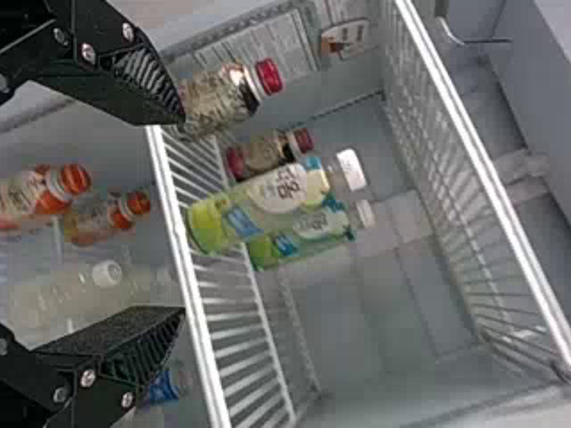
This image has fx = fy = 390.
Q: What's the depth of the spot at pixel (102, 177) in this frame? Roughly is fine. Use a full sentence.
A: The spot at pixel (102, 177) lies at roughly 68 cm from the camera.
Q: need distance the spot at pixel (348, 184) to the spot at pixel (202, 118)
Roughly is fine. Use a full sentence.
A: Going straight from the spot at pixel (348, 184) to the spot at pixel (202, 118) covers 17 cm.
Q: Let me know the depth of the spot at pixel (348, 184). Roughly is fine. Use a full sentence.
A: The spot at pixel (348, 184) is at a depth of 37 cm.
Q: Which is farther out, the spot at pixel (302, 32) or the spot at pixel (455, 147)? Use a full sentence.
A: Measured from the camera, the farther of the spot at pixel (302, 32) and the spot at pixel (455, 147) is the spot at pixel (302, 32).
Q: Say which is more distant from the camera: the spot at pixel (489, 54) or the spot at pixel (202, 118). Use a full sentence.
A: Ranking the spot at pixel (489, 54) and the spot at pixel (202, 118) by depth, the farther comes out as the spot at pixel (489, 54).
